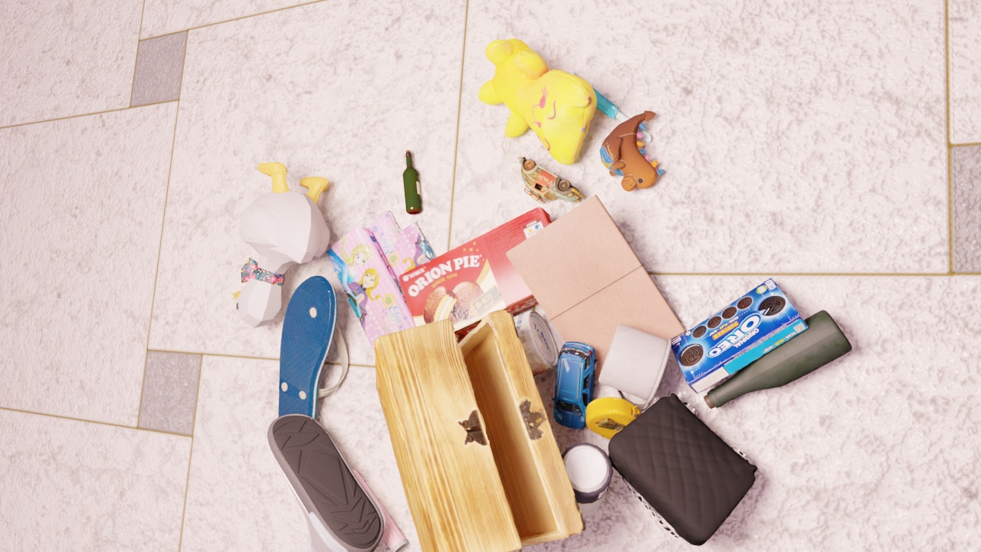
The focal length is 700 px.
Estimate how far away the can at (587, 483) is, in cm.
87.9
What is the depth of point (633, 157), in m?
0.911
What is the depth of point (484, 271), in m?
0.970
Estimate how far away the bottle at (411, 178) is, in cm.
111.6
